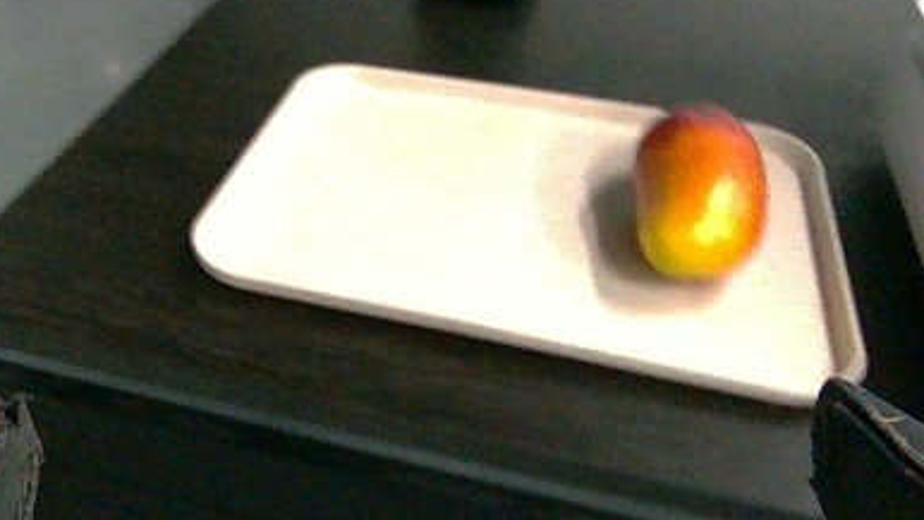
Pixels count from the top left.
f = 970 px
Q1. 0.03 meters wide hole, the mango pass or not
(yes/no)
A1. no

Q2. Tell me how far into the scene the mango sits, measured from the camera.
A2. 0.434 meters

